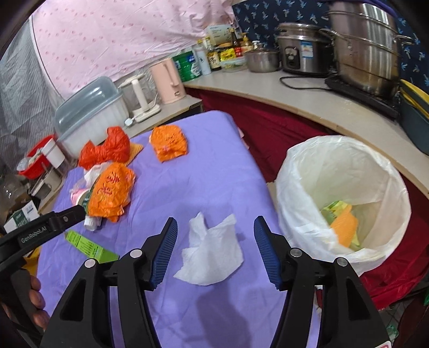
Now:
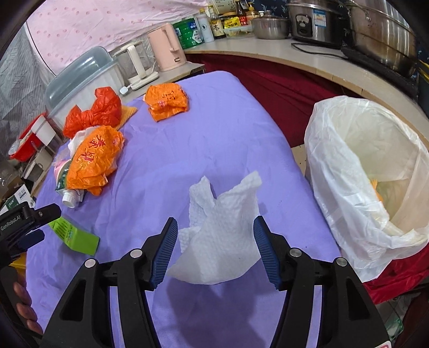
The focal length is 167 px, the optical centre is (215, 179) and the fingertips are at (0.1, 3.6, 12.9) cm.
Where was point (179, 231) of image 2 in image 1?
[182, 251]
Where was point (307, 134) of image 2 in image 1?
[278, 178]
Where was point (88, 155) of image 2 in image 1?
[107, 190]
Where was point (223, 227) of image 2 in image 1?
[210, 248]
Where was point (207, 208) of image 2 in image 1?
[202, 235]
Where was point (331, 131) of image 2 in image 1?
[292, 177]
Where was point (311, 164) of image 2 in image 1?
[277, 202]
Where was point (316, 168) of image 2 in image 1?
[279, 206]
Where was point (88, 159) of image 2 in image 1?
[107, 193]
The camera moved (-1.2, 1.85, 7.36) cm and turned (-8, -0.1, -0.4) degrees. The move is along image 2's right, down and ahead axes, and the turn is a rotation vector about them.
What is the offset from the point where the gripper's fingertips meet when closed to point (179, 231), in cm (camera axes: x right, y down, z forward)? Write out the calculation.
In image 1: (182, 251)
Lens distortion: small
Corrected for the turn = (182, 251) rotated by (8, 0.1, 0.4) degrees = (183, 225)
Parallax in y = 225 - 231 = -6 px, too small to triangulate
Depth by eye ≈ 15.6 cm
Right of the camera ≈ -3.6 cm
Down from the camera ≈ 5.1 cm
Offset = (right, down, depth) - fingertips = (-3.6, 5.1, 15.6) - (0.1, 3.6, 12.9) = (-3.7, 1.5, 2.7) cm
Between the fingers? no
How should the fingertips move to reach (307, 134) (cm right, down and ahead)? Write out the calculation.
In image 1: (278, 178)
Lens distortion: too large to triangulate
Depth by eye ≈ 17.6 cm
Right of the camera ≈ 11.3 cm
Down from the camera ≈ -5.6 cm
Offset = (right, down, depth) - fingertips = (11.3, -5.6, 17.6) - (0.1, 3.6, 12.9) = (11.2, -9.2, 4.7) cm
Between the fingers? no
